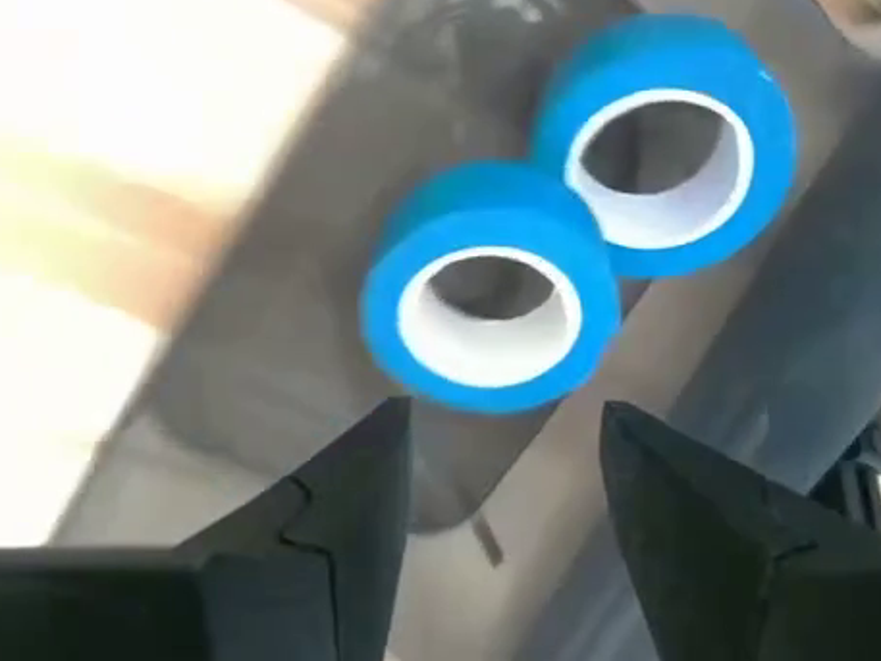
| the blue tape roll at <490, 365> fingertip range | 4.7 cm |
